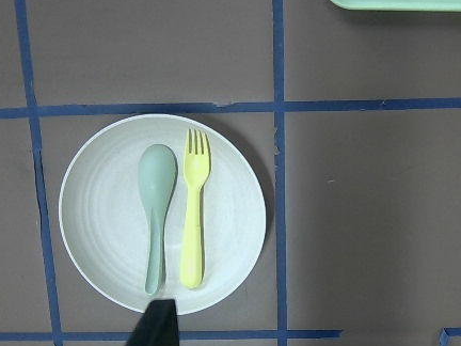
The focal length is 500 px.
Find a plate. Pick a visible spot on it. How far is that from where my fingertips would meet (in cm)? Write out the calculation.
Where the fingertips would meet: at (326, 309), depth ≈ 15.9 cm
Plate: at (102, 221), depth ≈ 50.2 cm
Forward = object depth − fingertip depth = 50.2 − 15.9 = 34.3 cm
Right of the fingertips ≈ -20.0 cm
Down from the fingertips ≈ -0.5 cm
Straight-line distance = √(forward² + right² + down²) = √(34.3² + (-20.0)² + (-0.5)²) = 39.7 cm
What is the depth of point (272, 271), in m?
0.516
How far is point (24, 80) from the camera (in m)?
0.479
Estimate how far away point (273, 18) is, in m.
0.465
